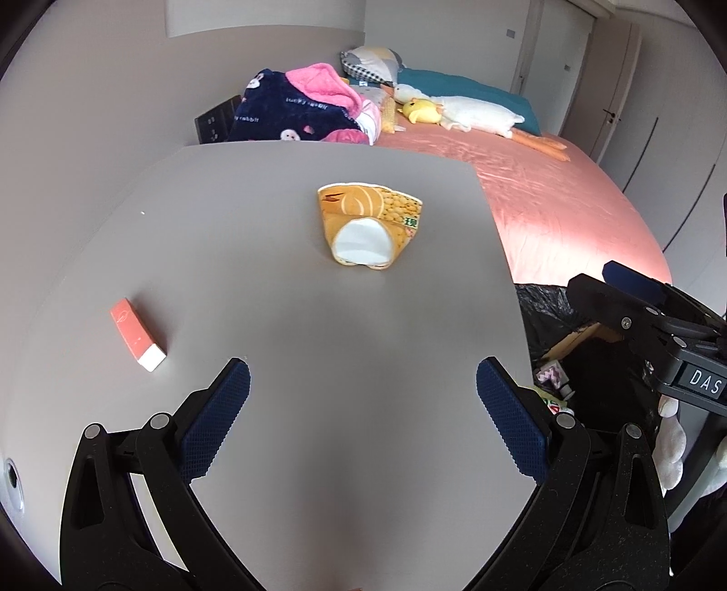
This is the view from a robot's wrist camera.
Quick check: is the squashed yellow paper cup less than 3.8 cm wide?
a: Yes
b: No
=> b
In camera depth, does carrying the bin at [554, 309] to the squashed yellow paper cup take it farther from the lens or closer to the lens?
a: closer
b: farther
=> a
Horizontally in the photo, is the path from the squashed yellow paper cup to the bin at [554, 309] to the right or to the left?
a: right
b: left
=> a
